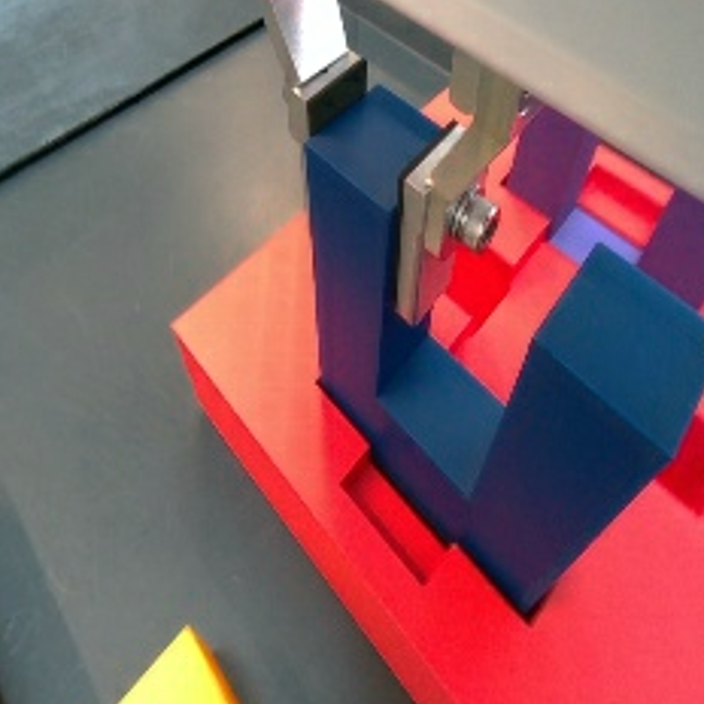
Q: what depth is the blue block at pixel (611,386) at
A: 9.7 centimeters
